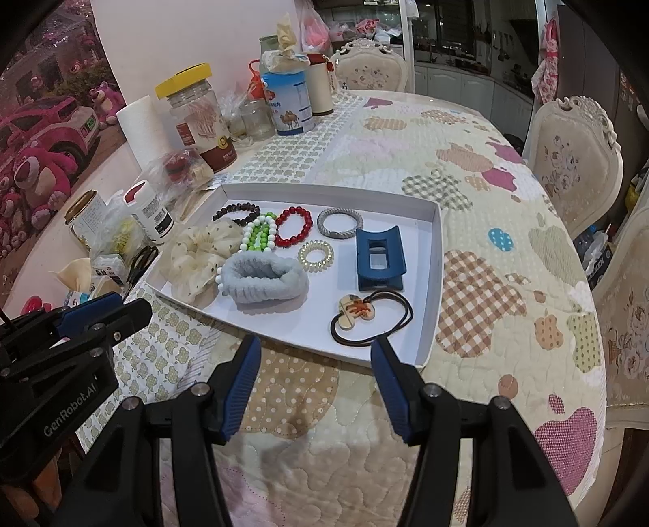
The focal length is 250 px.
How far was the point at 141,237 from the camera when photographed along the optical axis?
35.3 centimetres

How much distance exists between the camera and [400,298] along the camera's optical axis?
9.29 inches

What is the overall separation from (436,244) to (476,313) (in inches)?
3.48

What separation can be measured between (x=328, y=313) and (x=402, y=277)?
3.51 inches

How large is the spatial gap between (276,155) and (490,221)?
1.412 ft

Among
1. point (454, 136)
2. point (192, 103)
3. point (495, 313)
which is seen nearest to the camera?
point (495, 313)

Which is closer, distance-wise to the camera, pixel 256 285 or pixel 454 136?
pixel 256 285

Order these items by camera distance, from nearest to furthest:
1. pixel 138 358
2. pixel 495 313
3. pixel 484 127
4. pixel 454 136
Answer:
pixel 495 313, pixel 138 358, pixel 454 136, pixel 484 127

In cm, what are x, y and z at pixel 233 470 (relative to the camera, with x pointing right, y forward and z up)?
(-7.2, 16.5, -17.3)

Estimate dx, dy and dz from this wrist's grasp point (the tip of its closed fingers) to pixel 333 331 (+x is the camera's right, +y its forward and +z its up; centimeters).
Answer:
(1.8, 9.8, -1.4)

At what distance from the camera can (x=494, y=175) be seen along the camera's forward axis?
1.130ft

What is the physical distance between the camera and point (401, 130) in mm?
481

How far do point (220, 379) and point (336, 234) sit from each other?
238 millimetres

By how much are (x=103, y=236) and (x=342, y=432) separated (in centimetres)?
45.6

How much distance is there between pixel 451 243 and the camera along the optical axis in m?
0.269

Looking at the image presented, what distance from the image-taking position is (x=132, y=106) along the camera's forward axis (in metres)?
0.300

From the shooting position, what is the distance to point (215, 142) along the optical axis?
446mm

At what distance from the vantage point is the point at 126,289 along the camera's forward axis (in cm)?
31.5

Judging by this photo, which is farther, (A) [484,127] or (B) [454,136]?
(A) [484,127]

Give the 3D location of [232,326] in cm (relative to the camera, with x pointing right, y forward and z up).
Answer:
(-8.0, 23.4, -4.9)

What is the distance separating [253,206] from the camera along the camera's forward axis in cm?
35.7

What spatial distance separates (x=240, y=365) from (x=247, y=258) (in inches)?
6.31

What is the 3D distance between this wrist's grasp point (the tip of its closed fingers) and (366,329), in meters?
0.109

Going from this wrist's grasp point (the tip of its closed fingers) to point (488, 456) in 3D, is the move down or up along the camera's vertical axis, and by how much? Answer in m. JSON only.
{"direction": "down", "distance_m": 0.019}

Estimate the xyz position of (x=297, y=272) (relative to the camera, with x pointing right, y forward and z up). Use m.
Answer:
(-0.014, 0.231, 0.004)

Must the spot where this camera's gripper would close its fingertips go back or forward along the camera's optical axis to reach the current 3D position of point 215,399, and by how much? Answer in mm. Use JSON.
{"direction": "back", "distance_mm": 55}

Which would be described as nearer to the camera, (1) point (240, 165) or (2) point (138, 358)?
(2) point (138, 358)
